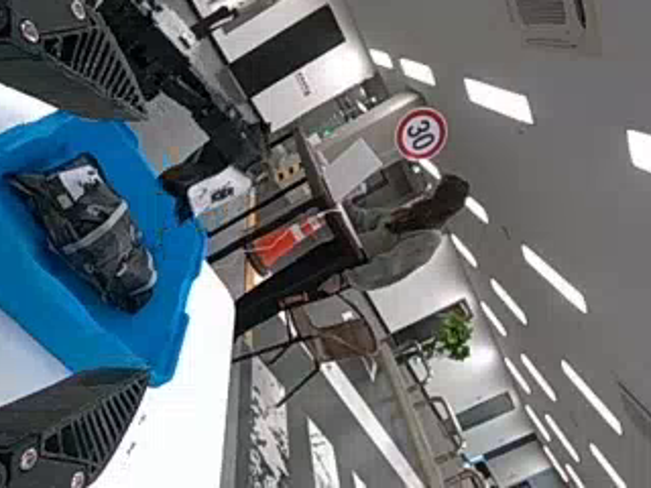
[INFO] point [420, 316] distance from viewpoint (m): 7.70
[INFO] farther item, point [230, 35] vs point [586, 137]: point [230, 35]
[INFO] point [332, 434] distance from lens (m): 3.47
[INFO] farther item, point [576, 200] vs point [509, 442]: point [509, 442]
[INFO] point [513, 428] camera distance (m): 7.59
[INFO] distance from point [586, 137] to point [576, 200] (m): 0.72
